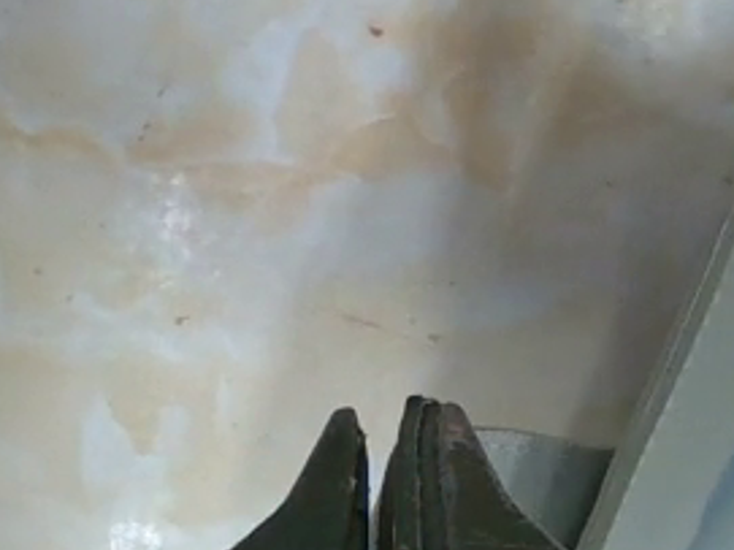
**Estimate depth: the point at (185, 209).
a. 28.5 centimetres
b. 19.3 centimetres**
b

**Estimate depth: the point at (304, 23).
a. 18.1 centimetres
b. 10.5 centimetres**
a

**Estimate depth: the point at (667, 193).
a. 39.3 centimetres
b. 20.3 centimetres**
b

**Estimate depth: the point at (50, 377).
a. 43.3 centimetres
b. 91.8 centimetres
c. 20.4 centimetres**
c

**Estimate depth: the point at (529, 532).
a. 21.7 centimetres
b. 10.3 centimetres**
b

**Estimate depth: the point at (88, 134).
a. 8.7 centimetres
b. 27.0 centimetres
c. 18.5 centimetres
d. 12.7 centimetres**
c

